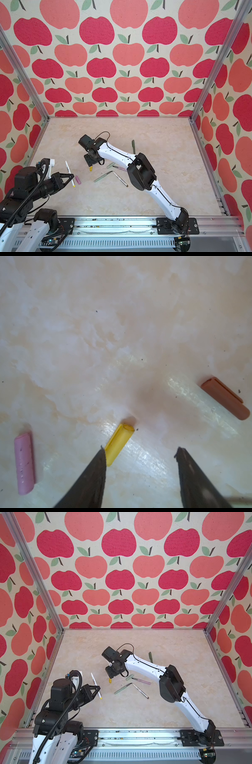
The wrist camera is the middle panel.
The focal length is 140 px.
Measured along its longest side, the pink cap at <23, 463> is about 59 mm.
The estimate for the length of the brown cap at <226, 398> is 43 mm.
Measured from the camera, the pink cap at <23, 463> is 141 mm away.
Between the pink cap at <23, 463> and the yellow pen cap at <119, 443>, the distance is 101 mm.
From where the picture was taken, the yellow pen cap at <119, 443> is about 128 mm away.
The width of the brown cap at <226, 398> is 14 mm.
